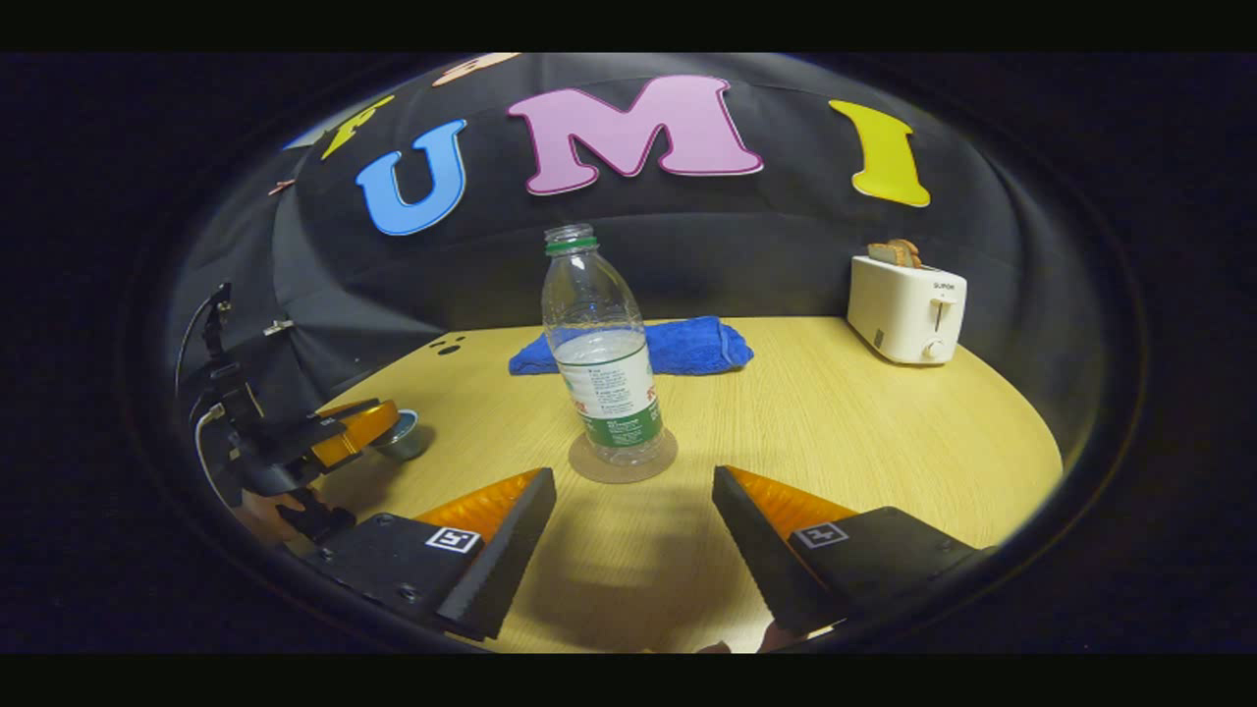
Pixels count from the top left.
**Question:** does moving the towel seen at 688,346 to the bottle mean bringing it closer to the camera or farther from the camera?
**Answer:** closer

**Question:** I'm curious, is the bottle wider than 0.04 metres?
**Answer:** Yes

